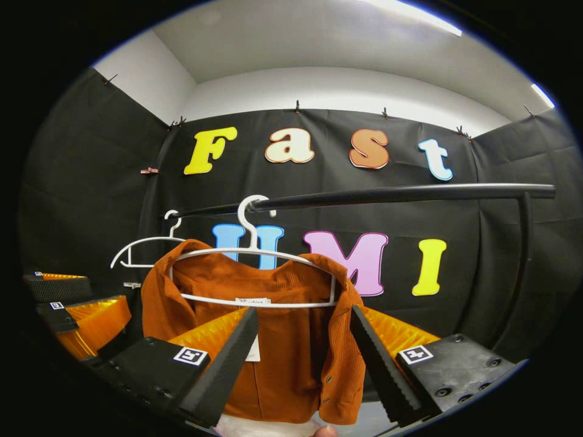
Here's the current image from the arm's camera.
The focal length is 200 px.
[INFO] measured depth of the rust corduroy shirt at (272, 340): 296 millimetres
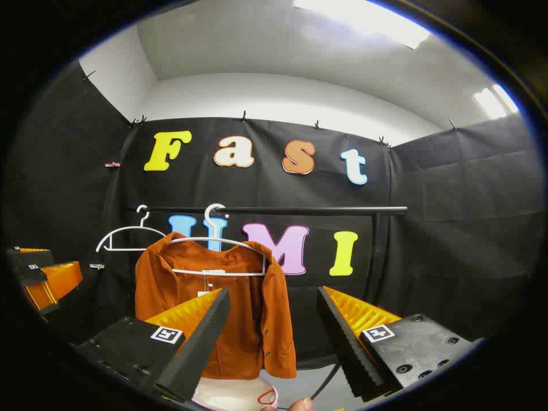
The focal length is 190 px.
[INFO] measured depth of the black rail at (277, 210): 369 millimetres
